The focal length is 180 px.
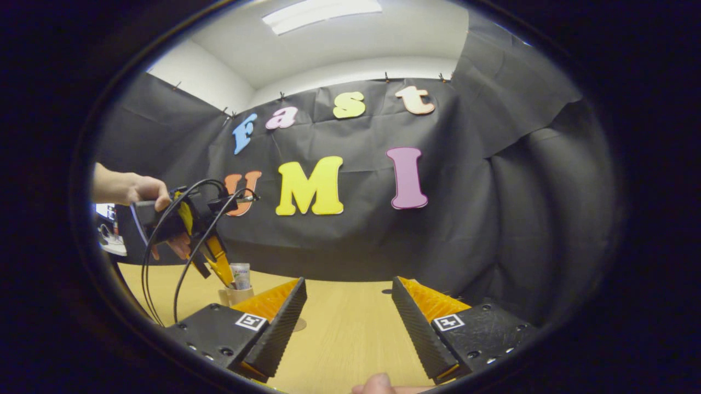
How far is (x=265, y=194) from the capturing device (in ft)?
3.067

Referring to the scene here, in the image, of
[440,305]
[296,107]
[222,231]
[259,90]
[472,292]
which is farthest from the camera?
[259,90]

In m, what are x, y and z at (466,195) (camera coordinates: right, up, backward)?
(0.514, 0.032, -0.670)

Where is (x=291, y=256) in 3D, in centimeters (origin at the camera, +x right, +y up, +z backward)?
(-30.9, -31.5, -80.5)

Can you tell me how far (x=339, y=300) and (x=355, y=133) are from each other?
94.5 cm

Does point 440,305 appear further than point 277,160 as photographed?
No

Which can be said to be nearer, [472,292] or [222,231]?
[472,292]

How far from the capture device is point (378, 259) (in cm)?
75.0

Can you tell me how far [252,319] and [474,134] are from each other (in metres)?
1.040

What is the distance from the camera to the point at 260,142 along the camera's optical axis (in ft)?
3.518

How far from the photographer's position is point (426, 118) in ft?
2.630

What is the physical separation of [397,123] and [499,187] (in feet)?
2.141

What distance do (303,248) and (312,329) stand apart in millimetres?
494

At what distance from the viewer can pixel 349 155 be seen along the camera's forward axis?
88.8 cm

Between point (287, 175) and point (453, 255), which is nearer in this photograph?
point (453, 255)

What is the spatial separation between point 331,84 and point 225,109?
1.266 metres

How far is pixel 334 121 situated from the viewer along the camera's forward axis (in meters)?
0.988

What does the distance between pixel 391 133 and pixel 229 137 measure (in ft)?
4.560

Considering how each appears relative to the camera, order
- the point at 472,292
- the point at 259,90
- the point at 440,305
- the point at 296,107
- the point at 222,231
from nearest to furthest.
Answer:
the point at 440,305 → the point at 472,292 → the point at 222,231 → the point at 296,107 → the point at 259,90

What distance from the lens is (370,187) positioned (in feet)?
2.629

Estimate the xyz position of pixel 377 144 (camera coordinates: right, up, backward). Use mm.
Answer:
(126, 342, -864)

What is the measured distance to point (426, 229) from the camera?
2.347ft

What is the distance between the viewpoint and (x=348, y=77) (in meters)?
1.185
